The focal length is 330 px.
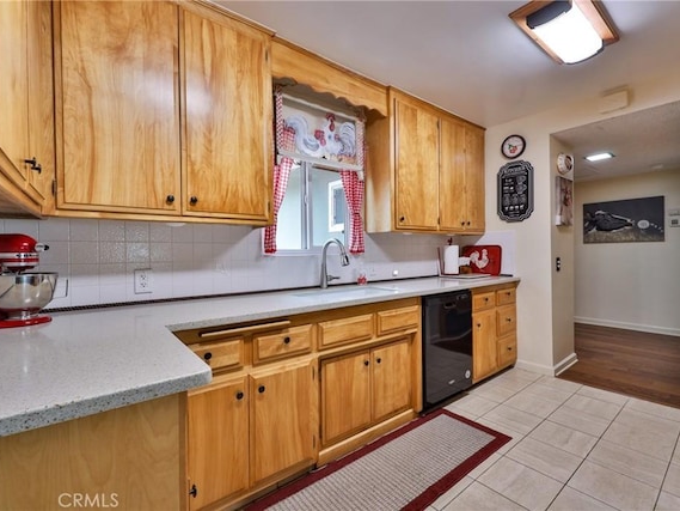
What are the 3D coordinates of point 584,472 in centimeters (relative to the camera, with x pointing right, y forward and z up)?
(125, 168, -111)

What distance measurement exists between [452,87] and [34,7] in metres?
2.35

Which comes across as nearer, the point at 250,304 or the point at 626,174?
the point at 250,304

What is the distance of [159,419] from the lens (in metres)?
0.74

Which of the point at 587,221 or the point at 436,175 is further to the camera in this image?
the point at 587,221

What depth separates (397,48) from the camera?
199 cm

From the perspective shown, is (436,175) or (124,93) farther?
(436,175)

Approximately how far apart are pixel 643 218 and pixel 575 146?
2057 millimetres

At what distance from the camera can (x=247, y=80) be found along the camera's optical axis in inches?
69.7

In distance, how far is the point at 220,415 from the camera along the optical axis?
1.41m

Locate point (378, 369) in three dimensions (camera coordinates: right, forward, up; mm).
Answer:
(234, 2010, -686)

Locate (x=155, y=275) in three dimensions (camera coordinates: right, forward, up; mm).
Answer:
(-988, 1808, -109)

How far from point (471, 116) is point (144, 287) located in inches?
117

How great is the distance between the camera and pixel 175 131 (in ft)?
5.15

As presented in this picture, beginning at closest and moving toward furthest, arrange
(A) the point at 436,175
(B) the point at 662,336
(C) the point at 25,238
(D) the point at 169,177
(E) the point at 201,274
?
(C) the point at 25,238
(D) the point at 169,177
(E) the point at 201,274
(A) the point at 436,175
(B) the point at 662,336

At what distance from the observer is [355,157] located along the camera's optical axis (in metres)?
2.59

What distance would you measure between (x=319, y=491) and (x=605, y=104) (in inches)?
129

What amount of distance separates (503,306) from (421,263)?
825mm

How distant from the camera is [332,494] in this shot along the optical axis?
1.57m

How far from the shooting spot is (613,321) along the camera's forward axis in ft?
15.1

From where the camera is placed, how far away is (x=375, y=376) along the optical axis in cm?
200

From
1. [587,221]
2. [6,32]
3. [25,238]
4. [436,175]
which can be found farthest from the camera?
[587,221]

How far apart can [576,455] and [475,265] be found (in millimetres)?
1863
